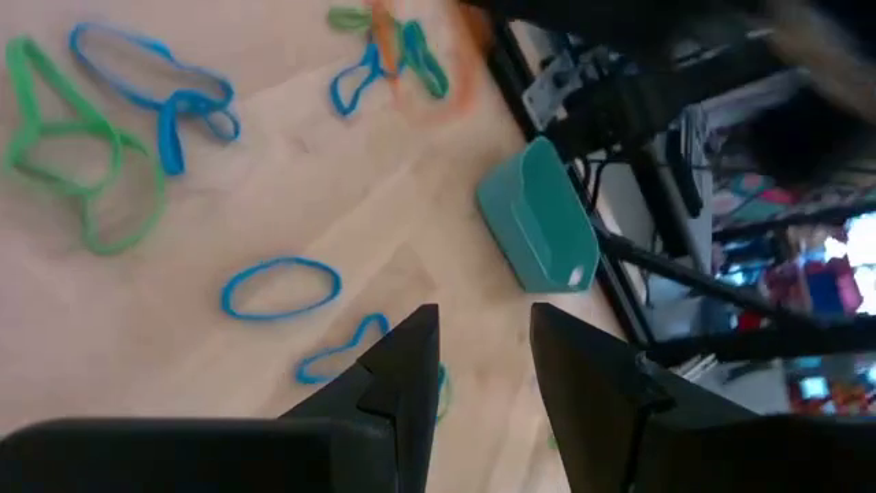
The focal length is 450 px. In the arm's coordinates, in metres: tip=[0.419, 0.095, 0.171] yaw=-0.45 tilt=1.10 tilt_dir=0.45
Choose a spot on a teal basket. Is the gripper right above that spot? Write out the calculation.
Teal basket: at (534, 212)
Going straight down, the gripper lands at: (183, 387)
Error right in the image: about 0.324 m
Error up in the image: about 0.225 m
Image right, in the arm's axes = (cos(yaw), sin(yaw)) = (cos(-0.45), sin(-0.45)) = (0.900, -0.435)
Image up, in the arm's axes = (-sin(yaw), cos(yaw)) = (0.435, 0.900)
Move = error right * image right + error up * image up = 0.324 * (0.900, -0.435) + 0.225 * (0.435, 0.900) = (0.389, 0.062) m
Target = tip + move = (0.419, 0.095) + (0.389, 0.062) = (0.808, 0.157) m
Length of the move = sqrt(0.389^2 + 0.062^2) = 0.394 m
Lined up (within 0.02 m)? 0.394 >= 0.02, so no
